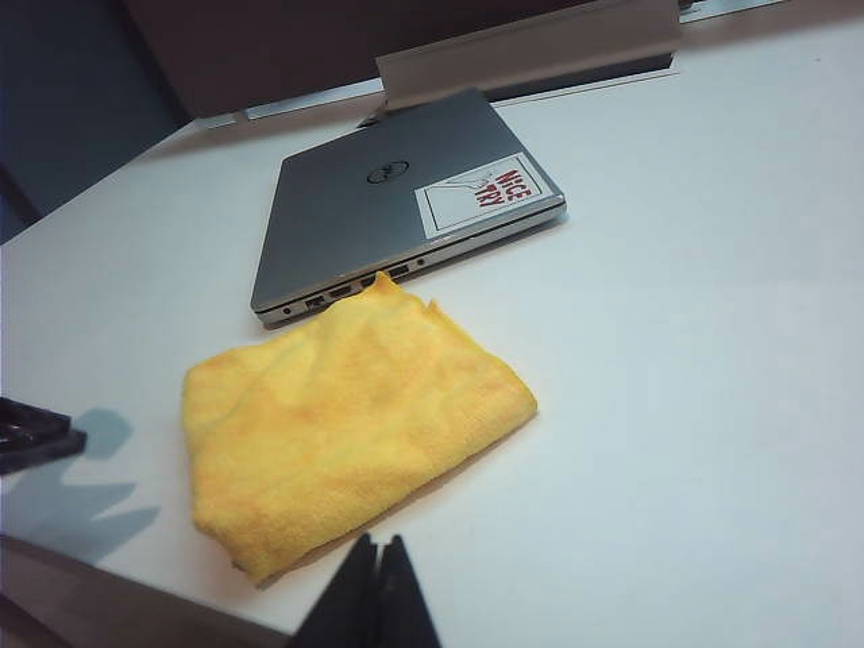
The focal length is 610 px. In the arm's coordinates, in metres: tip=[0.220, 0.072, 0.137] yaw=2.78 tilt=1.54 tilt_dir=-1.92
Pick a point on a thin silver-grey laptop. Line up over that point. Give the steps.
Thin silver-grey laptop: at (386, 204)
Spot straight below the gripper: below the image
Offset right in the image ≈ -0.076 m
Offset up in the image ≈ 0.403 m
Image right, in the arm's axes = (cos(yaw), sin(yaw)) = (cos(2.78), sin(2.78)) = (-0.935, 0.354)
Image up, in the arm's axes = (-sin(yaw), cos(yaw)) = (-0.354, -0.935)
Move = offset right × image right + offset up × image up = -0.076 × (-0.935, 0.354) + 0.403 × (-0.354, -0.935) = (-0.072, -0.404) m
Goal = tip + move = (0.220, 0.072) + (-0.072, -0.404) = (0.148, -0.332) m
Length of the move = √((-0.072)² + (-0.404)²) = 0.410 m
Lined up before the move (within 0.02 m)? 0.410 ≥ 0.02, so no
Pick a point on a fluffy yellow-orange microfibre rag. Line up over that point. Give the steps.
Fluffy yellow-orange microfibre rag: at (343, 427)
Spot straight below the gripper: below the image
Offset right in the image ≈ -0.078 m
Offset up in the image ≈ 0.160 m
Image right, in the arm's axes = (cos(yaw), sin(yaw)) = (cos(2.78), sin(2.78)) = (-0.935, 0.354)
Image up, in the arm's axes = (-sin(yaw), cos(yaw)) = (-0.354, -0.935)
Move = offset right × image right + offset up × image up = -0.078 × (-0.935, 0.354) + 0.160 × (-0.354, -0.935) = (0.016, -0.177) m
Goal = tip + move = (0.220, 0.072) + (0.016, -0.177) = (0.236, -0.105) m
Length of the move = √(0.016² + (-0.177)²) = 0.178 m
Lined up before the move (within 0.02 m)? 0.178 ≥ 0.02, so no
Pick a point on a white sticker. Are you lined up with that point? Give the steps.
White sticker: at (489, 192)
Spot straight below the gripper: below the image
Offset right in the image ≈ 0.008 m
Offset up in the image ≈ 0.371 m
Image right, in the arm's axes = (cos(yaw), sin(yaw)) = (cos(2.78), sin(2.78)) = (-0.935, 0.354)
Image up, in the arm's axes = (-sin(yaw), cos(yaw)) = (-0.354, -0.935)
Move = offset right × image right + offset up × image up = 0.008 × (-0.935, 0.354) + 0.371 × (-0.354, -0.935) = (-0.139, -0.344) m
Goal = tip + move = (0.220, 0.072) + (-0.139, -0.344) = (0.081, -0.272) m
Length of the move = √((-0.139)² + (-0.344)²) = 0.371 m
Lined up (within 0.02 m)? 0.371 ≥ 0.02, so no
